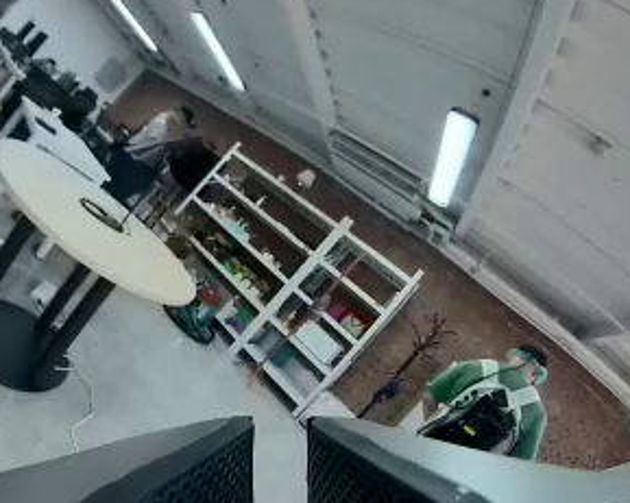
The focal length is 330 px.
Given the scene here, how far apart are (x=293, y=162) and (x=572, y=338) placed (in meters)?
4.274

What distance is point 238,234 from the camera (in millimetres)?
4008

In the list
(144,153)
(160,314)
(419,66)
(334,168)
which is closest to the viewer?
(144,153)

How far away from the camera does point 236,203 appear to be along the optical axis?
181.16 inches

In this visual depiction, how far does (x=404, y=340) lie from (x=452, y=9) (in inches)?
129.14

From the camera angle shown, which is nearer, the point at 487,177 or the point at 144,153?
the point at 144,153

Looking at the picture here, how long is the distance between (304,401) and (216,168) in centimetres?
321.0

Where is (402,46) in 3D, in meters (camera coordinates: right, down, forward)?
(0.678, -1.532, 2.246)

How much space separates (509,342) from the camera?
11.648ft

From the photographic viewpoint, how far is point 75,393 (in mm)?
1173

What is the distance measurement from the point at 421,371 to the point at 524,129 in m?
2.743

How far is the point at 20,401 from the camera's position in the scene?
893 mm

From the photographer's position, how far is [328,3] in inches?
91.06

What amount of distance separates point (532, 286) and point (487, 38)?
2960 millimetres

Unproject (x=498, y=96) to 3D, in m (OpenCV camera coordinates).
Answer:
(1.254, -1.044, 2.015)

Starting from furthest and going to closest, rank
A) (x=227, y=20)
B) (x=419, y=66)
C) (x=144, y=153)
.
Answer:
(x=227, y=20)
(x=419, y=66)
(x=144, y=153)

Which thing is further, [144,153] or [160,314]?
[160,314]

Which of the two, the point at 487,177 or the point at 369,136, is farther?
the point at 369,136

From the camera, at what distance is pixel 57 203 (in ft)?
2.878

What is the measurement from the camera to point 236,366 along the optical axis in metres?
3.211

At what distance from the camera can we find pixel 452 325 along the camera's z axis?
374.8 centimetres

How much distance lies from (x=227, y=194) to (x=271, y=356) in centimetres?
250.9

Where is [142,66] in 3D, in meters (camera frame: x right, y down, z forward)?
(-3.090, -3.476, 5.129)
